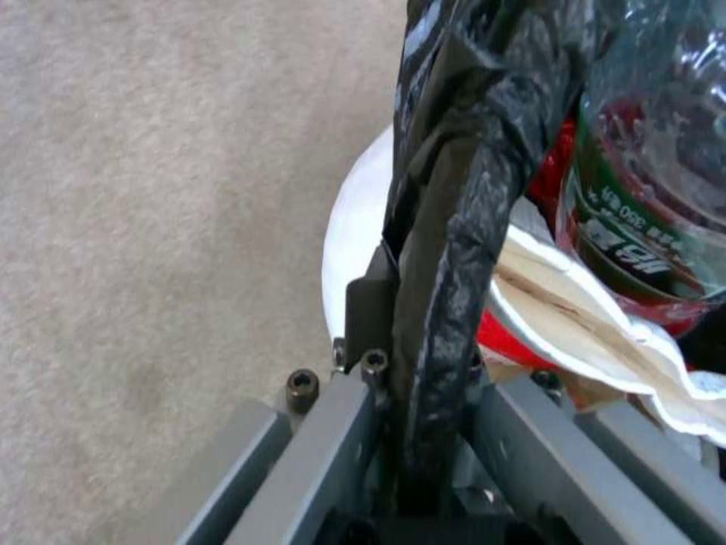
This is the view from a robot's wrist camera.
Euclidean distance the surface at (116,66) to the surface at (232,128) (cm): 9.7
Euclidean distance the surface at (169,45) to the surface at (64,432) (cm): 26.0
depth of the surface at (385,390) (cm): 9.7
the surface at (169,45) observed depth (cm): 32.0
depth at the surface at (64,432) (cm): 29.8
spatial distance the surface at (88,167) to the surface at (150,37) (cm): 9.8
